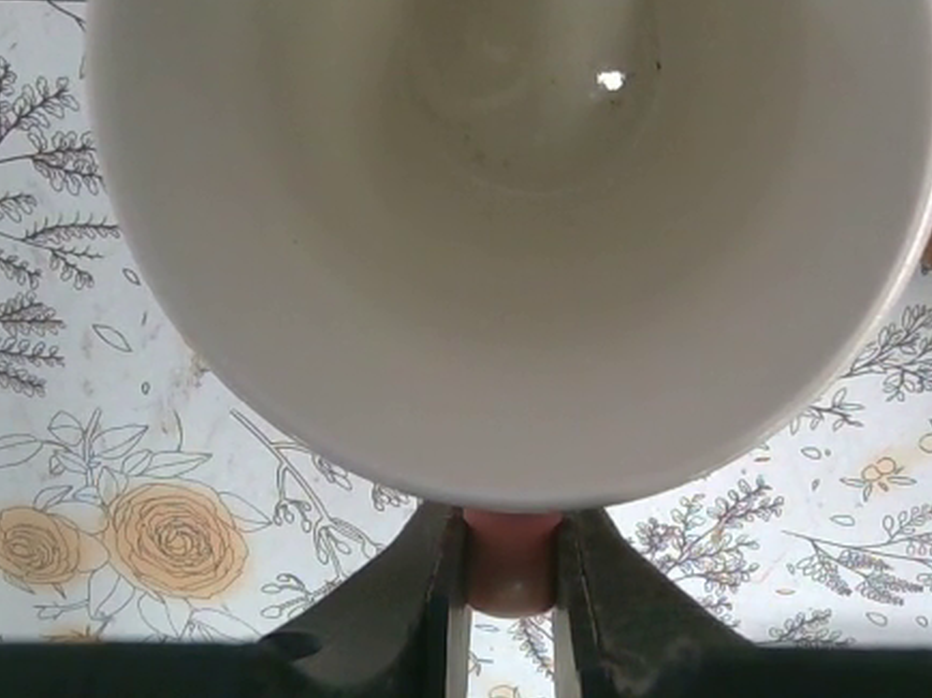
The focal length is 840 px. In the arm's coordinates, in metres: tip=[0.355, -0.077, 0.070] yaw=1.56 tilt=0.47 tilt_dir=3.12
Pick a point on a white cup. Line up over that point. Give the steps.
White cup: pixel (525, 168)
Spot straight below the gripper: (512, 483)
Error right in the picture ≈ 0.001 m
Error up in the picture ≈ 0.055 m
Picture right, in the arm's axes = (cos(yaw), sin(yaw)) = (cos(1.56), sin(1.56)) = (0.011, 1.000)
Picture up, in the arm's axes = (-sin(yaw), cos(yaw)) = (-1.000, 0.011)
Move = error right × picture right + error up × picture up = 0.001 × (0.011, 1.000) + 0.055 × (-1.000, 0.011) = (-0.055, 0.002) m
Goal = tip + move = (0.355, -0.077) + (-0.055, 0.002) = (0.300, -0.075) m
Distance to move = √((-0.055)² + 0.002²) = 0.055 m
Lined up before the move (within 0.02 m)? 0.055 ≥ 0.02, so no
